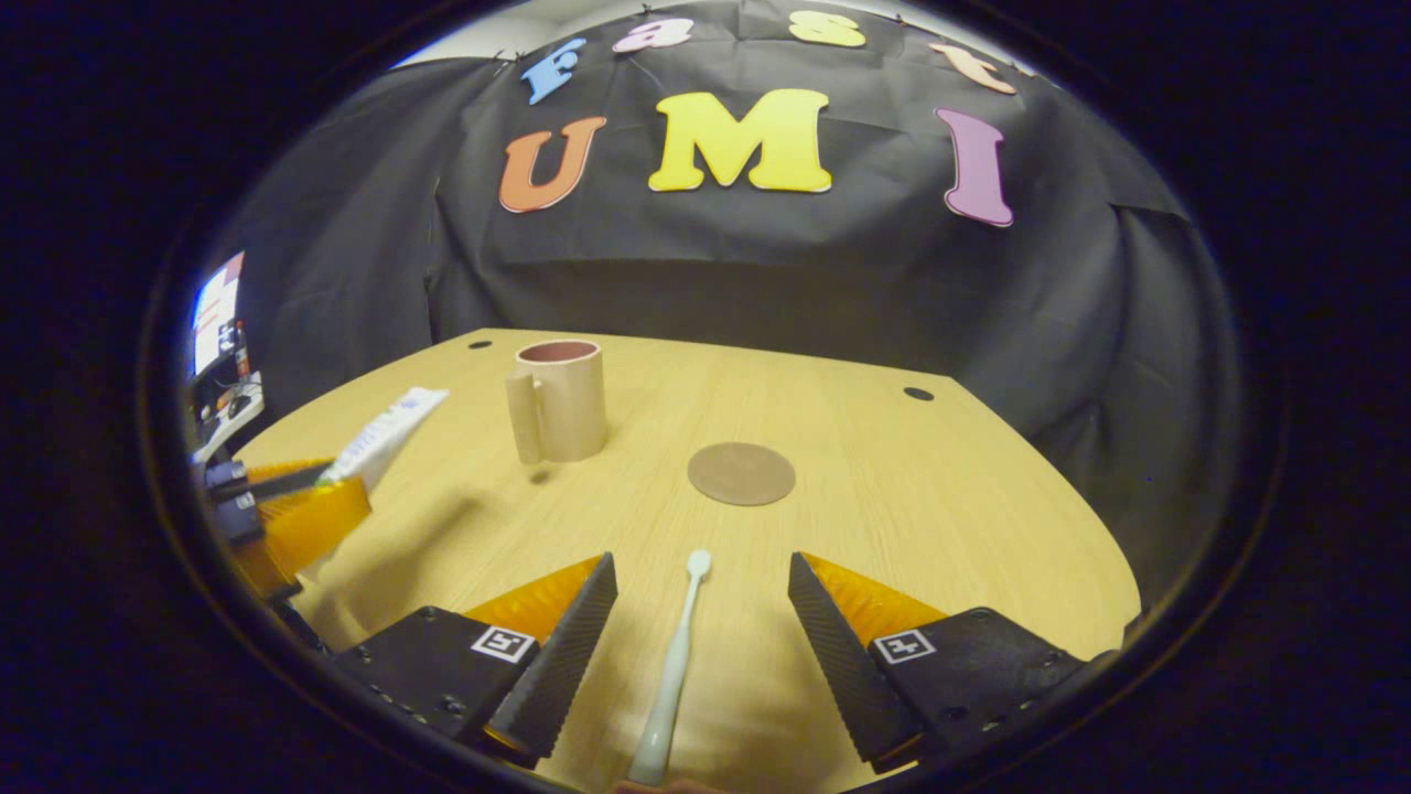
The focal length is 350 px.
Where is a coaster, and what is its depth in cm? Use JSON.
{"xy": [741, 473], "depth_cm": 30.9}
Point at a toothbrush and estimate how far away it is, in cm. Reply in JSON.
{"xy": [672, 673], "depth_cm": 12.4}
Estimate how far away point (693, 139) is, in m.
0.530
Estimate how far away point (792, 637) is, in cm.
15.4
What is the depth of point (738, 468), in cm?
31.9
